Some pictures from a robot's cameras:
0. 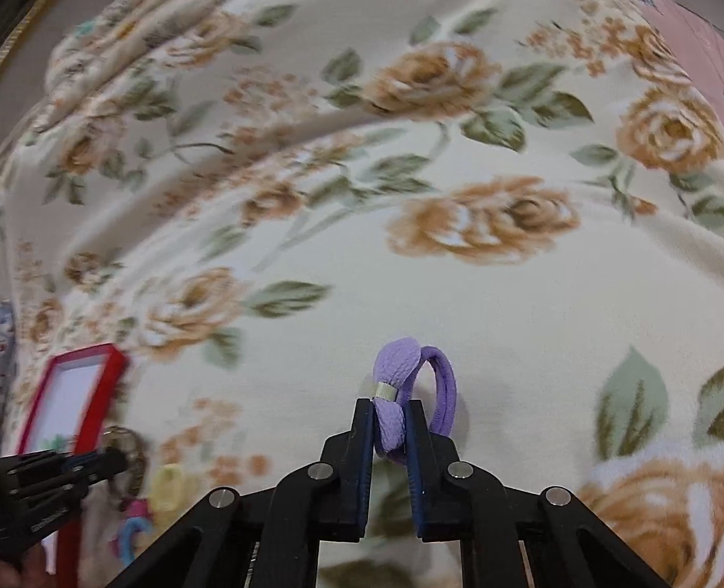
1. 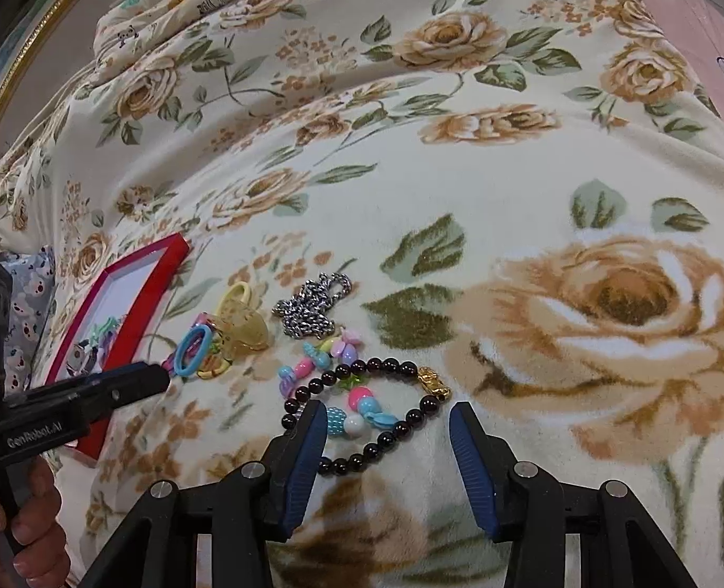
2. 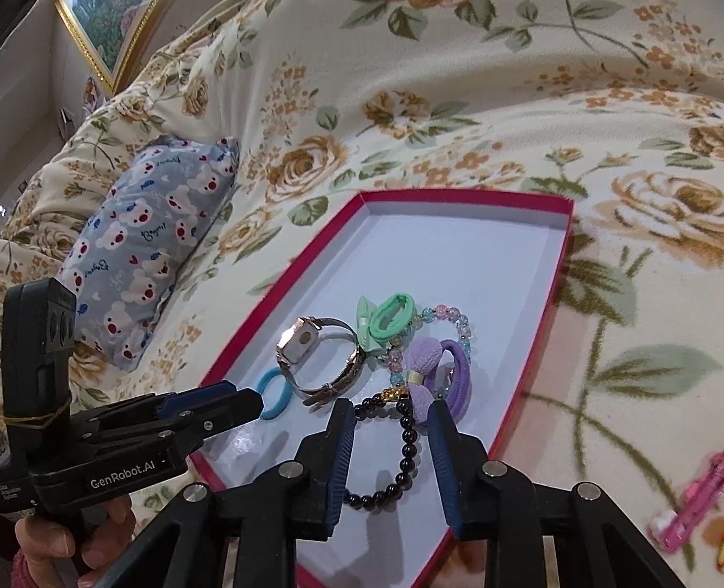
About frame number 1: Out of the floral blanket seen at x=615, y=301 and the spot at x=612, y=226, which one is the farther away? spot at x=612, y=226
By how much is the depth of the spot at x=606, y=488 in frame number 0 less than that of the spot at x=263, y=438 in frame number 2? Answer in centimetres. 11.7
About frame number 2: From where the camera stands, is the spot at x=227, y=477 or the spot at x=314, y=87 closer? spot at x=227, y=477
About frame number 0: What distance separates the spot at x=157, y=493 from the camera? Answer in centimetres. 15.6
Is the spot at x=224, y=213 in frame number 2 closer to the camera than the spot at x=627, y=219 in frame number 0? No
